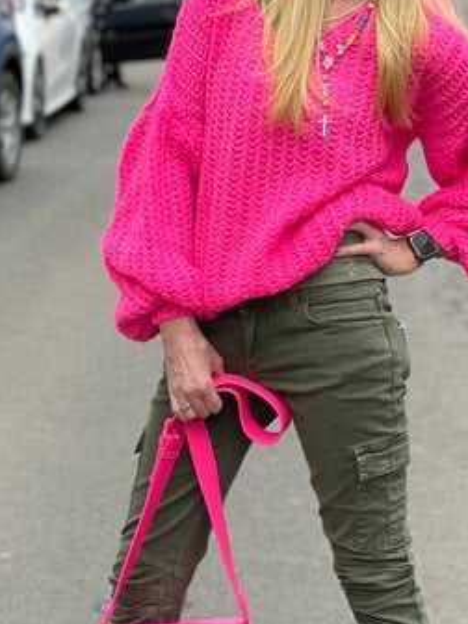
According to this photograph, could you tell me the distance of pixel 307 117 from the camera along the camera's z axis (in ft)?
9.38

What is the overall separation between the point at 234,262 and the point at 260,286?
0.06m

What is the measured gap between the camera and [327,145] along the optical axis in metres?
2.89

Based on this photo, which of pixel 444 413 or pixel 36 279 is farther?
pixel 36 279

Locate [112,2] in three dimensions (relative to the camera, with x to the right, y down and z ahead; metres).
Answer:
(-1.31, -3.32, 19.43)

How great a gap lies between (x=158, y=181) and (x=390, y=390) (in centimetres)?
50

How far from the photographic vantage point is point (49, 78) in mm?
15706

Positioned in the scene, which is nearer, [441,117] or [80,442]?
[441,117]

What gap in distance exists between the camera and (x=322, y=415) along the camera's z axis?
9.59 feet

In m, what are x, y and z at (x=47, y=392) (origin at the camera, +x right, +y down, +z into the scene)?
(-0.69, 0.30, 6.70)

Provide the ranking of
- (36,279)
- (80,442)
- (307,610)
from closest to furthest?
1. (307,610)
2. (80,442)
3. (36,279)

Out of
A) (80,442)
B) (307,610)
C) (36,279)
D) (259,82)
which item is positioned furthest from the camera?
(36,279)

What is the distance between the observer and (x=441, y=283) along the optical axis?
9.60m

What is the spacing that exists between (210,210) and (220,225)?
30mm

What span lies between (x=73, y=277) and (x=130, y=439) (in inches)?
118

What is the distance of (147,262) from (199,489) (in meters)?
0.40

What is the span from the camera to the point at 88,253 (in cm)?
976

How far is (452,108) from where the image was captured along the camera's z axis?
9.79ft

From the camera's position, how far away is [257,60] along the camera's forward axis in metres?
2.87

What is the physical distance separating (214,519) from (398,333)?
0.43m

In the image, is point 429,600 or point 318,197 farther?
point 429,600

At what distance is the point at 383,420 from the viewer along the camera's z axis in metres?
2.93

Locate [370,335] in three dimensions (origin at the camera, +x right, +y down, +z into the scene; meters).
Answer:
(0.22, 0.04, 2.91)
